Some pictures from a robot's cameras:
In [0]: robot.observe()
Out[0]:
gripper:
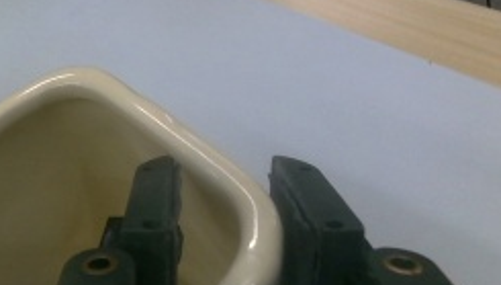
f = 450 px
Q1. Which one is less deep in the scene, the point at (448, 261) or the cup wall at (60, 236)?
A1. the cup wall at (60, 236)

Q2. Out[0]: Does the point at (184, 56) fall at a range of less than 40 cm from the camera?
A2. yes

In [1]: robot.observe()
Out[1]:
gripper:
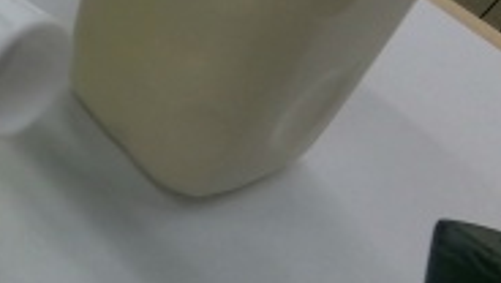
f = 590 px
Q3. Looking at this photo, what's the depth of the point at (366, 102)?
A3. 30.4 cm

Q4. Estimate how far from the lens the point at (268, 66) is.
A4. 16.3 cm

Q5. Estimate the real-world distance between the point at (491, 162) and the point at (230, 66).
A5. 19.0 cm

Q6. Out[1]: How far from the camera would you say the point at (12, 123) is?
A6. 10.8 cm

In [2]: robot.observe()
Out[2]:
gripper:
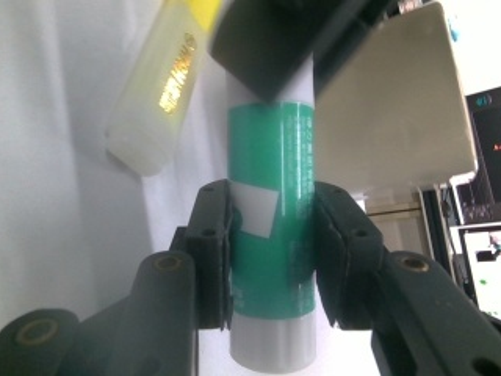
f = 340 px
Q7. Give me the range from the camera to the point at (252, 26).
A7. 6.5 cm

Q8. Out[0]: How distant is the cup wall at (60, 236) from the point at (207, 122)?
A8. 14.8 cm

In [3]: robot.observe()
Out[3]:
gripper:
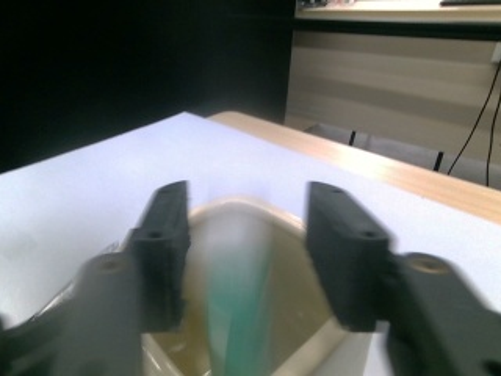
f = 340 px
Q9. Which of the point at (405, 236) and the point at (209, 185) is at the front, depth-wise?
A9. the point at (405, 236)

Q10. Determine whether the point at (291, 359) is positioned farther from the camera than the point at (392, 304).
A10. yes

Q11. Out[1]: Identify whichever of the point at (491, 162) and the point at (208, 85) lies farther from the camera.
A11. the point at (491, 162)

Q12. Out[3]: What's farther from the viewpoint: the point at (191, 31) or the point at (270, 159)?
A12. the point at (191, 31)

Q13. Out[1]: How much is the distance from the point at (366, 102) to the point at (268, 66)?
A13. 14.9 cm

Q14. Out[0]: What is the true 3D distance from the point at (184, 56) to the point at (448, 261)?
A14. 20.6 cm

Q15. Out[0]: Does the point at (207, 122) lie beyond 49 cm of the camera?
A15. no

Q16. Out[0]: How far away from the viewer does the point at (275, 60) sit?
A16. 30.8 cm

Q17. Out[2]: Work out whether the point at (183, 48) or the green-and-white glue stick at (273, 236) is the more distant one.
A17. the point at (183, 48)

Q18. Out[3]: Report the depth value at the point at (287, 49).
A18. 132.7 cm

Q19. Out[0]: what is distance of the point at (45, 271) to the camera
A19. 14.0 cm

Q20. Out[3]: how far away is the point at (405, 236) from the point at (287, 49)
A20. 117.9 cm

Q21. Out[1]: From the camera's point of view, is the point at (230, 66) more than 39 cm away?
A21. no

